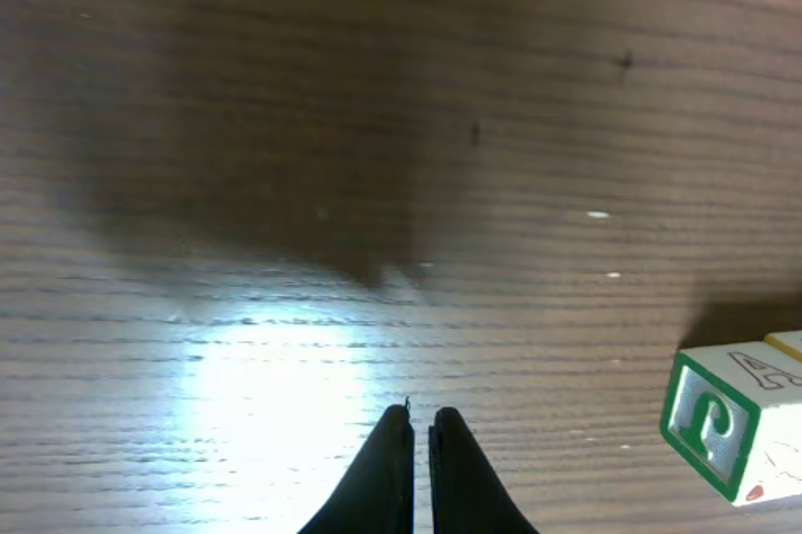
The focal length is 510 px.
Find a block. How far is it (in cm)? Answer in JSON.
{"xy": [754, 406], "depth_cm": 12.2}
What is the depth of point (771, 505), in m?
0.183
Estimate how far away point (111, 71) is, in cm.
9.3
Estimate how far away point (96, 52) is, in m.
0.091
